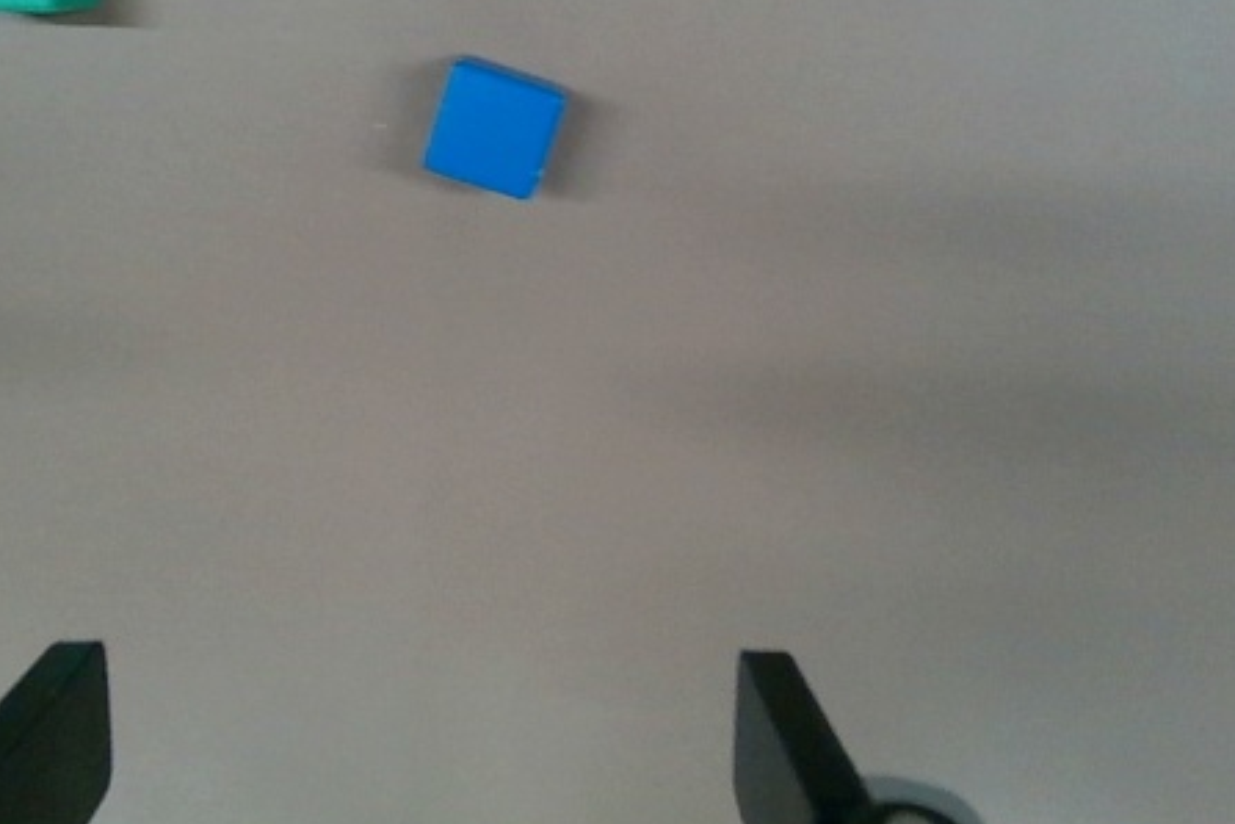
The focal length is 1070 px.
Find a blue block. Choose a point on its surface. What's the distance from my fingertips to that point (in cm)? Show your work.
Where the fingertips would meet: pixel (434, 673), depth: about 16.4 cm
Blue block: pixel (493, 134), depth: about 46.9 cm
Forward = object depth - fingertip depth = 46.9 - 16.4 = 30.5 cm
Right of the fingertips: about 0.6 cm
Down from the fingertips: about -12.5 cm
Straight-line distance = sqrt(forward^2 + right^2 + down^2) = sqrt(30.5^2 + 0.6^2 + (-12.5)^2) = 33.0 cm
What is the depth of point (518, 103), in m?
0.47
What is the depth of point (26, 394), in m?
0.56
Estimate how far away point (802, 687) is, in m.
0.13
